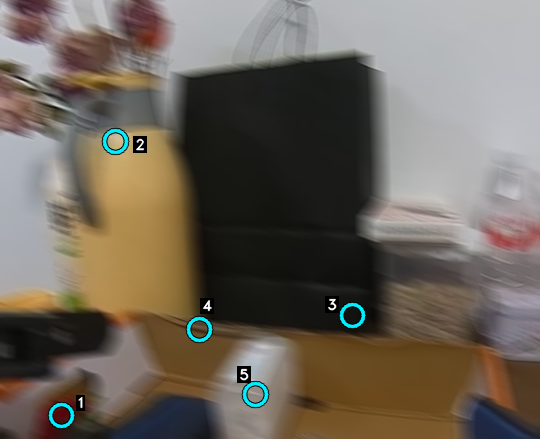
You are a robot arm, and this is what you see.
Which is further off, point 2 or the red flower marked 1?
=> point 2
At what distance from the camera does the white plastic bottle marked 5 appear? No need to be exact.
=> 0.27 metres
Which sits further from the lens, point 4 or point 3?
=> point 3
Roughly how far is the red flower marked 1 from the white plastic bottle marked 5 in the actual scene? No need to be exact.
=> 0.14 metres
